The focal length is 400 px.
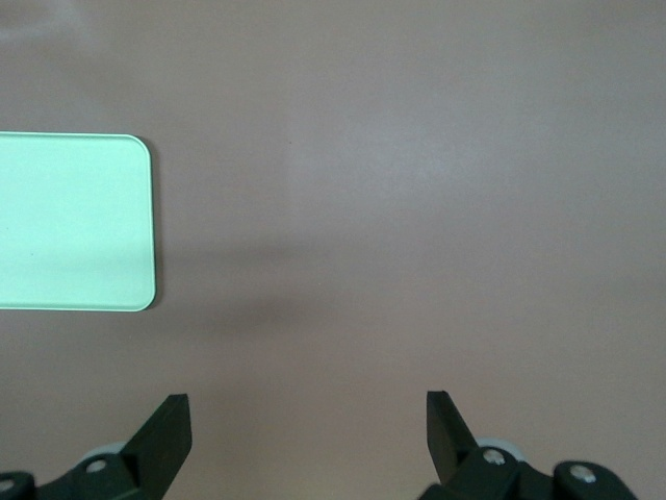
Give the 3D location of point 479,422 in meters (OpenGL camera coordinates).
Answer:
(0.234, -0.278, -0.651)

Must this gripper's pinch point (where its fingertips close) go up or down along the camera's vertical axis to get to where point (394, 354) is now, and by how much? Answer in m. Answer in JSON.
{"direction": "down", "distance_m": 0.103}

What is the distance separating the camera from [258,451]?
2.167ft

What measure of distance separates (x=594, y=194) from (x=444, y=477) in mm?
643

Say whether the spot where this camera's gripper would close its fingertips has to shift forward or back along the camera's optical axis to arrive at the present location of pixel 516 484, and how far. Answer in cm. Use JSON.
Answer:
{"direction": "back", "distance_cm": 6.7}

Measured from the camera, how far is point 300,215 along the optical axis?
0.607 meters

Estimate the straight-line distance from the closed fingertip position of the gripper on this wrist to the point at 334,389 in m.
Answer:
0.507

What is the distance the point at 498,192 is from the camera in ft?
1.970

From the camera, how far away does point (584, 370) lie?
2.094ft

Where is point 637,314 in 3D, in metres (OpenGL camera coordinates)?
(0.473, -0.098, -0.625)

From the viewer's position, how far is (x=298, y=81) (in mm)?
580

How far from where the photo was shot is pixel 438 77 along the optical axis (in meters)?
0.579

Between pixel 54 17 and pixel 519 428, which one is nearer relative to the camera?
pixel 54 17

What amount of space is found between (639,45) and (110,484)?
766 mm

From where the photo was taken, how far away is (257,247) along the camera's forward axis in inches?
24.18

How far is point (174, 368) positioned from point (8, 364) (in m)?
0.267

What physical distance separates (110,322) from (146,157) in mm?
264

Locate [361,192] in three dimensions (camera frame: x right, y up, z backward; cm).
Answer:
(3.9, 8.9, -60.2)

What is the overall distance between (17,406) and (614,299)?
972 mm

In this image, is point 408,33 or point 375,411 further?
point 375,411

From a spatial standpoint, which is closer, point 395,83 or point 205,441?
point 395,83

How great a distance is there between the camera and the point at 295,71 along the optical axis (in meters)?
0.578

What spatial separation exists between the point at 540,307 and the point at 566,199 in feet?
0.557

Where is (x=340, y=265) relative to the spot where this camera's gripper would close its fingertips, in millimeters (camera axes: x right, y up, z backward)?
(19, 39, -453)

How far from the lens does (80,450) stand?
2.171 ft
